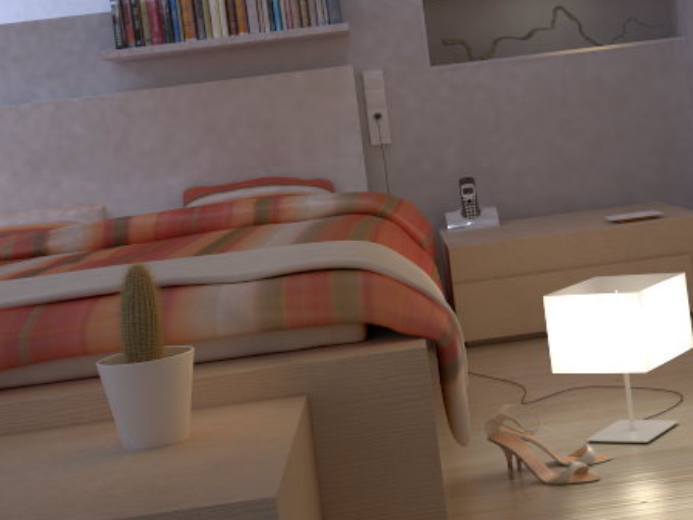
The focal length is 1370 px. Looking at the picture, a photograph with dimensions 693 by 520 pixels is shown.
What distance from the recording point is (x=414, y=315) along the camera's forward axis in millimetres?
2419

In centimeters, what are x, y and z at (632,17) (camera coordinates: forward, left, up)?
(535, -114, 97)

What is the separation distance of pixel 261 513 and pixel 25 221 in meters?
3.69

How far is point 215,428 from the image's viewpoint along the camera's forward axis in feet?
7.10

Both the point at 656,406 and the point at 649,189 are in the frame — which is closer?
the point at 656,406

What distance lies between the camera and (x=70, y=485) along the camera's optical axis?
6.30 ft

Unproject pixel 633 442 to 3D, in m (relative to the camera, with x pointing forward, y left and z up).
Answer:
(2.91, -0.61, -0.39)

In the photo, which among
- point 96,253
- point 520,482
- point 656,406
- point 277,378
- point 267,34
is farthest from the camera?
point 267,34

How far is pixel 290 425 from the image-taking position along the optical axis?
6.91 feet

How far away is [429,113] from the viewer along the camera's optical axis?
5.30m

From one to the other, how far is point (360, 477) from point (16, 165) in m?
3.25

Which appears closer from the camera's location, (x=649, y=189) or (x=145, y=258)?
(x=145, y=258)

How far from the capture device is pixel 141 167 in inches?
206

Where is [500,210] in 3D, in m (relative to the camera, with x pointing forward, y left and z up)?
(5.32, -0.60, 0.19)

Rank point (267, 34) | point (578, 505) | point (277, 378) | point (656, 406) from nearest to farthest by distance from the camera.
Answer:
point (277, 378), point (578, 505), point (656, 406), point (267, 34)

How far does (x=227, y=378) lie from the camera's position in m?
2.34

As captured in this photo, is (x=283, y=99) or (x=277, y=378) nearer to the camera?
(x=277, y=378)

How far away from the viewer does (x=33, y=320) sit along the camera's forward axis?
2.49 metres

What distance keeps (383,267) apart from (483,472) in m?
0.59

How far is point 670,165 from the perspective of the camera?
17.3 feet

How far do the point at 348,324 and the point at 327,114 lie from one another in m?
2.82

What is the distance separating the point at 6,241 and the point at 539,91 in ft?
6.94

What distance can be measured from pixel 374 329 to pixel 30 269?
4.18 ft
